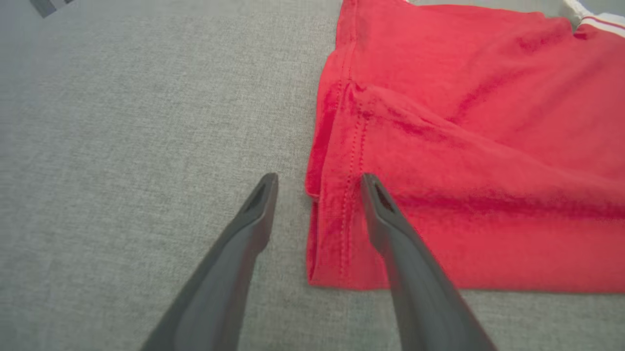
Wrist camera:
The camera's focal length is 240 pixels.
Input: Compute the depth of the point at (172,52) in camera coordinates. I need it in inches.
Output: Maybe 6.6 inches.
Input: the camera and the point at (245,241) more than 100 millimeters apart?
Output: No
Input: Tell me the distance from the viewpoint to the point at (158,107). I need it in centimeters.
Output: It's 14.0 centimeters away.
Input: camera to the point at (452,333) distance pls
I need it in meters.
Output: 0.052 meters, roughly.
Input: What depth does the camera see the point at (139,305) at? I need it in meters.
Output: That's 0.099 meters.
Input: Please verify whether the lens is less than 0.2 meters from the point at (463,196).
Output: Yes
